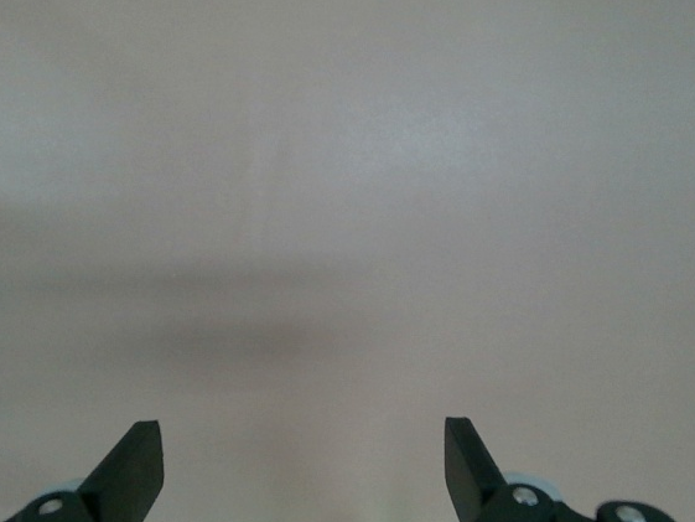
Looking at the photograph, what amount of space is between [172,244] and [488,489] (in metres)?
0.614

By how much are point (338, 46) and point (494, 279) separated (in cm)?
37.7

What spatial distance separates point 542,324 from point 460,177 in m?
0.234

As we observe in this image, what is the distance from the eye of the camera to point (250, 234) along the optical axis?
2.155ft

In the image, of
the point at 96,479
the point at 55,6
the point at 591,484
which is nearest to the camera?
the point at 96,479

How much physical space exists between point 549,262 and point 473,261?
103mm

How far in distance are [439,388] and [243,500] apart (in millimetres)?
335

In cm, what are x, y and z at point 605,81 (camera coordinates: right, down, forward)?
(33.8, -23.6, 62.8)

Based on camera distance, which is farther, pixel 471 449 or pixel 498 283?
pixel 498 283

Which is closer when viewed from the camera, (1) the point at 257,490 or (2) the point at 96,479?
(2) the point at 96,479

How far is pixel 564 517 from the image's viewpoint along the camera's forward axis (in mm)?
105

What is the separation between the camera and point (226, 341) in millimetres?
677

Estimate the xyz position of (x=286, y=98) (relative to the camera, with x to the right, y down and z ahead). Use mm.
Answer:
(-81, -216, 632)

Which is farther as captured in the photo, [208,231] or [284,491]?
[284,491]

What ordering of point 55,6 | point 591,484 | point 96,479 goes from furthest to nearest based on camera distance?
1. point 591,484
2. point 55,6
3. point 96,479

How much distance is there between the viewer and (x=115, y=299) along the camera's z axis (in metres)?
0.669

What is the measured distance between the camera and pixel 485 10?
0.616m

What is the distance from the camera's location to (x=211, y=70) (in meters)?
0.626

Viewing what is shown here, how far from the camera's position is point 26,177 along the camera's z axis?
645 millimetres

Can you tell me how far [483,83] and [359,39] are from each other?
0.173 metres

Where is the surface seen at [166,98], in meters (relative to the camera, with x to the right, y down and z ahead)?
(-0.243, -0.218, 0.631)

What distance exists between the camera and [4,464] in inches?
27.68

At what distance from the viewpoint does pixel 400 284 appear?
666 mm
